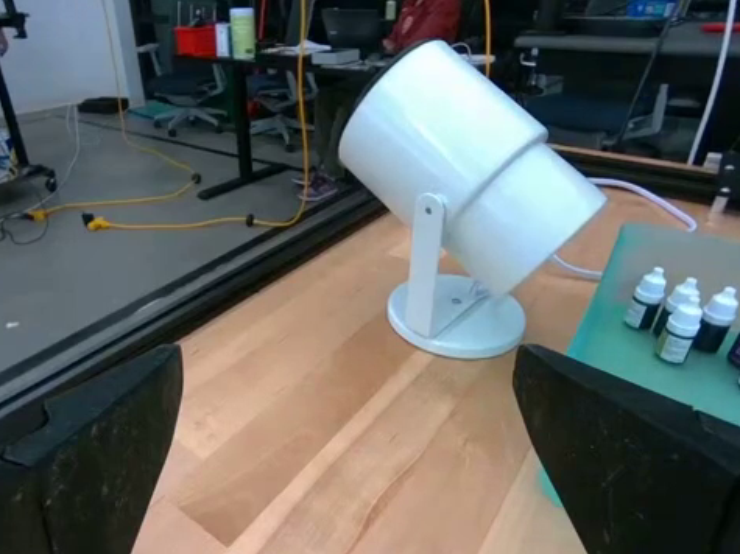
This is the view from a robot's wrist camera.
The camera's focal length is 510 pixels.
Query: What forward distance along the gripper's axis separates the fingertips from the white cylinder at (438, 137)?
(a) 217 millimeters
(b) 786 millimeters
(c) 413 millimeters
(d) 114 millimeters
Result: (a) 217 millimeters
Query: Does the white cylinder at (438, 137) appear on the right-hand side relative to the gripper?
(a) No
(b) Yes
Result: (b) Yes
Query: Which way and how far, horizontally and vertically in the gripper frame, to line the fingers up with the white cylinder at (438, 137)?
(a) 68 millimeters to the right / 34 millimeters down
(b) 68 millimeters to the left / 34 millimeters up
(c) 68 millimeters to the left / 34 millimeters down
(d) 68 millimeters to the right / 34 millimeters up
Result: (d) 68 millimeters to the right / 34 millimeters up
